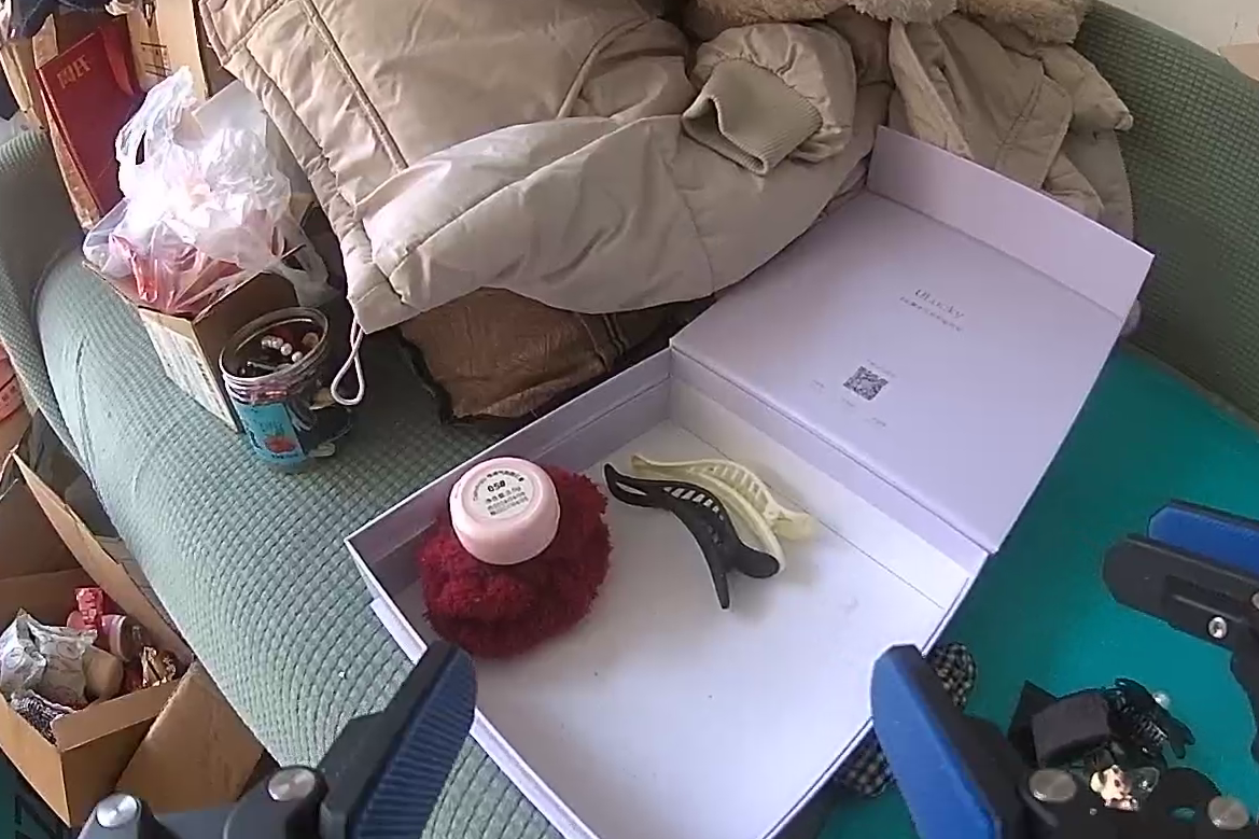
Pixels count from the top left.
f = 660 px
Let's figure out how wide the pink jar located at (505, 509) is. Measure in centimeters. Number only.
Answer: 5.0
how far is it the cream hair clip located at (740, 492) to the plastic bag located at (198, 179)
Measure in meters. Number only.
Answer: 0.403
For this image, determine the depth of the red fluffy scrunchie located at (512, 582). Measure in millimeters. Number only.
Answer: 294
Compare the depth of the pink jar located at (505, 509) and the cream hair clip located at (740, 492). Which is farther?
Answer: cream hair clip
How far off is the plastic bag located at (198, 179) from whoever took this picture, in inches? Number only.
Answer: 12.5
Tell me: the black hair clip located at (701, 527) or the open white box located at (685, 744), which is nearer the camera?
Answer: open white box
